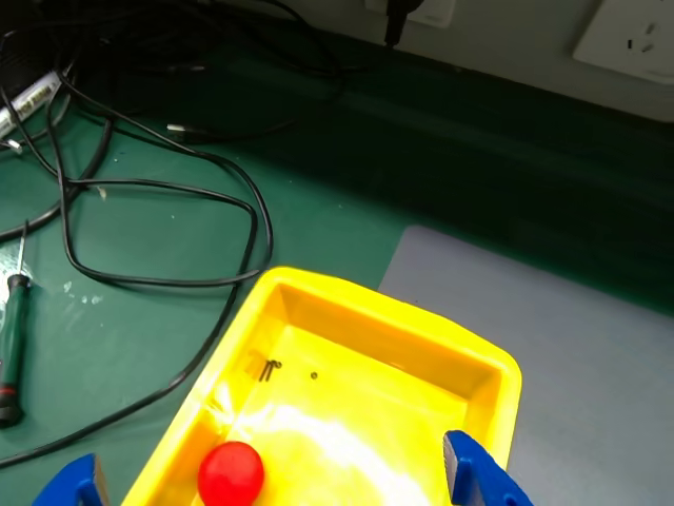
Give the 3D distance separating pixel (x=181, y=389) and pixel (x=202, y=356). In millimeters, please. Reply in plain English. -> Straight line: 22 millimetres.
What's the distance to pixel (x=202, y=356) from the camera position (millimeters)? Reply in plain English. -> Roughly 235 millimetres.
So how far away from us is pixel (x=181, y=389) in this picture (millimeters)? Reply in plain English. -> Approximately 226 millimetres.
